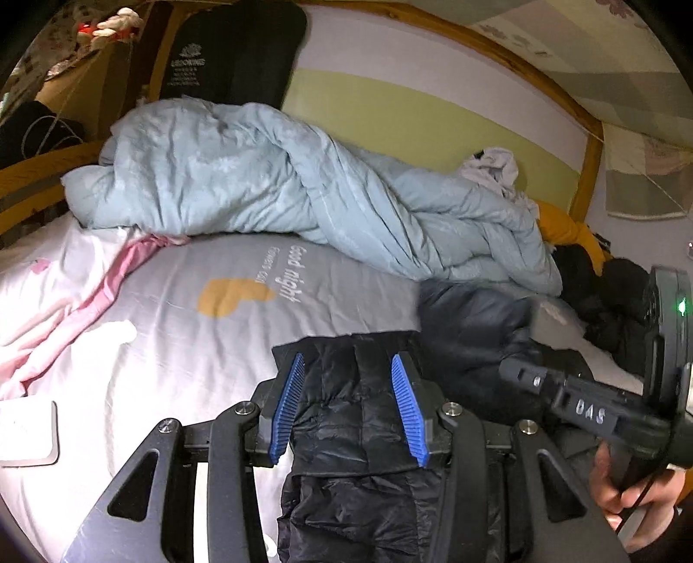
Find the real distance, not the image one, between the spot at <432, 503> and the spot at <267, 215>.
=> Just about 602 mm.
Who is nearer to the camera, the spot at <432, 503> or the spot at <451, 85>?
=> The spot at <432, 503> is nearer the lens.
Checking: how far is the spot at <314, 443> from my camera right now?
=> Approximately 213 mm.
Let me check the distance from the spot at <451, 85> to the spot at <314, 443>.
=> ~1158 mm
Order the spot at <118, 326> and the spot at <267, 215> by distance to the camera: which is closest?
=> The spot at <118, 326> is closer to the camera.
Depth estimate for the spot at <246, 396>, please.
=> About 267 mm.
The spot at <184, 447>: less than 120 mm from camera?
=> Yes.
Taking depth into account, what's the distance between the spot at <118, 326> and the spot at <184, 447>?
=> Best guess: 352 mm.
